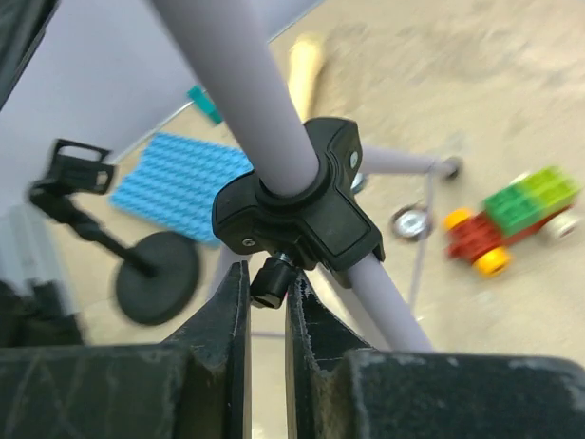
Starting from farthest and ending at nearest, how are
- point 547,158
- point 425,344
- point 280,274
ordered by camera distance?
point 547,158, point 425,344, point 280,274

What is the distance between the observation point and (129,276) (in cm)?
47.4

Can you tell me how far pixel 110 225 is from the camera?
554 millimetres

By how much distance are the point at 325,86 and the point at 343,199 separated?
0.46m

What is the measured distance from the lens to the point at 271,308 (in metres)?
0.10

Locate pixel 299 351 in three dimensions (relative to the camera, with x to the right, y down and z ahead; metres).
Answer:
(0.001, 0.025, 0.077)

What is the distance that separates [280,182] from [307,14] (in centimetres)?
61.4

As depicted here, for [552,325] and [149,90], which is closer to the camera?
[552,325]

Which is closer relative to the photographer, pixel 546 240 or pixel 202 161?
pixel 546 240

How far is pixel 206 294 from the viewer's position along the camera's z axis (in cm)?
45.0

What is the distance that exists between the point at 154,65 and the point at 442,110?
420 millimetres

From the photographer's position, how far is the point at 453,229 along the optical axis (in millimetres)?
370

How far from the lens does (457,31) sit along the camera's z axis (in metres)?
0.53

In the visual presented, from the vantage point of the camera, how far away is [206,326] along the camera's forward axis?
0.289ft

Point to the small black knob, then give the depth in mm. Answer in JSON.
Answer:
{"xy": [272, 281], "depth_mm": 121}

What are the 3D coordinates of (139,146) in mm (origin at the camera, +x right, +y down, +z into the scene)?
(-240, -113, 634)

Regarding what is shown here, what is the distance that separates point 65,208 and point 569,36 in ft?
1.80

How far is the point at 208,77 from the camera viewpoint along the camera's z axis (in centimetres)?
9.4
